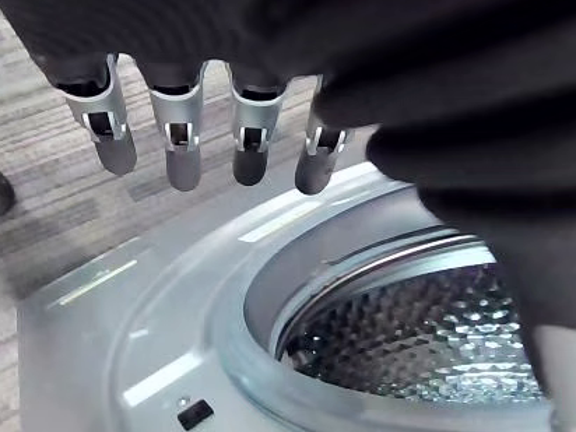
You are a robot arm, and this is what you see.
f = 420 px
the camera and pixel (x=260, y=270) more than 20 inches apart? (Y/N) N.
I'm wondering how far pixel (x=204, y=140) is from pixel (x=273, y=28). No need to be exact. Approx. 21 inches.
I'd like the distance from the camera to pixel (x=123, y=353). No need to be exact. Approx. 10 inches.
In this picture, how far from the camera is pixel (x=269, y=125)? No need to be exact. Approx. 7 inches.
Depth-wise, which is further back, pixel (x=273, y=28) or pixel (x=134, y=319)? Pixel (x=134, y=319).
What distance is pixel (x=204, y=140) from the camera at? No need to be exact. Approx. 23 inches.
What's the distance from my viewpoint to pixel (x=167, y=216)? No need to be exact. Approx. 23 inches.
